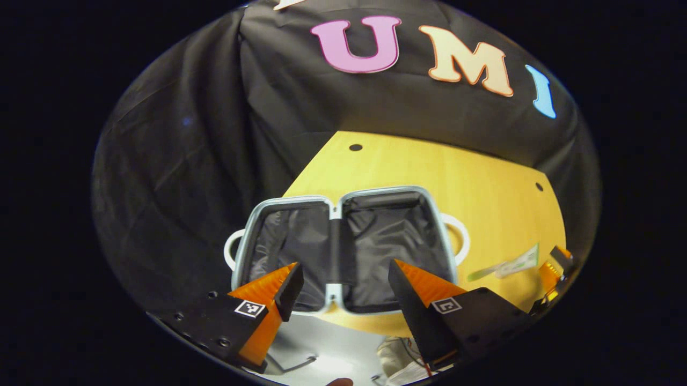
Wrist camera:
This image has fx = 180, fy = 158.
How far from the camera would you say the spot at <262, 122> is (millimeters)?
The camera is 717 mm from the spot at <262, 122>.

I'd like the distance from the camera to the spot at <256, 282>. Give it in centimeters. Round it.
Its depth is about 9 cm.

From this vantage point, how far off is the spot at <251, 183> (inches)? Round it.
I'd estimate 31 in.

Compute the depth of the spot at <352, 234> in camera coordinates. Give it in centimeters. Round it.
The camera is 39 cm from the spot at <352, 234>.

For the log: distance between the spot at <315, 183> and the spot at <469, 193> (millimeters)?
Straight line: 499 mm.

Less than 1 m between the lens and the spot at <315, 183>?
Yes

